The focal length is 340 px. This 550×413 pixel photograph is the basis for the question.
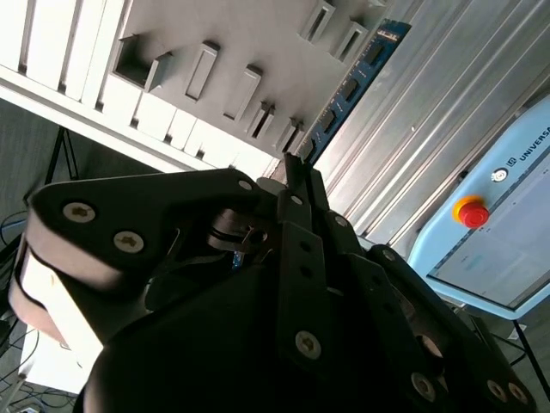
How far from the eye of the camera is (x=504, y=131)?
381mm

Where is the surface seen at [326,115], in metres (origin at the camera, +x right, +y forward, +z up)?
(0.026, 0.167, 0.043)

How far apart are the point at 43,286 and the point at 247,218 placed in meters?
0.059

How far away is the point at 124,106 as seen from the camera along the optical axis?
36.9 cm

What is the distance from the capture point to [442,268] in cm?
44.3

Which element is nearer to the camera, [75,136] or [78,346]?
[78,346]

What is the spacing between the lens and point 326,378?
0.064 m

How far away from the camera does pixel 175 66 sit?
1.117 feet

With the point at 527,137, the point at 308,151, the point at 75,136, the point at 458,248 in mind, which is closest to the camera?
the point at 308,151

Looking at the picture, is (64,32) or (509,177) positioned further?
(509,177)

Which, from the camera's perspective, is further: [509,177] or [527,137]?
[509,177]

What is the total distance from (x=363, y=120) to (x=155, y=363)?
0.360m

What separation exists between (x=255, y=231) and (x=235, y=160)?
296 mm

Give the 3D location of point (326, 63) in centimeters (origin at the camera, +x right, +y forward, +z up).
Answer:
(5.3, 33.9, 14.0)

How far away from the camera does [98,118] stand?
1.235 feet

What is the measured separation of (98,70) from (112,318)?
1.165 feet

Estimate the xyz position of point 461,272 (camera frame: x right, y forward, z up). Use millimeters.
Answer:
(248, 448, -91)

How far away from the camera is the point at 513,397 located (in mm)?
83

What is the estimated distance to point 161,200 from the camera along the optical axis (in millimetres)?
92

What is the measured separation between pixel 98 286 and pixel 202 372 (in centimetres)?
3.0

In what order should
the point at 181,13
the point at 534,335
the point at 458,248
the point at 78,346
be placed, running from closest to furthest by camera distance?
the point at 78,346 < the point at 181,13 < the point at 458,248 < the point at 534,335

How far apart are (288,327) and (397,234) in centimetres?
42.1

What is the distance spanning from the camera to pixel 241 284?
0.082 m
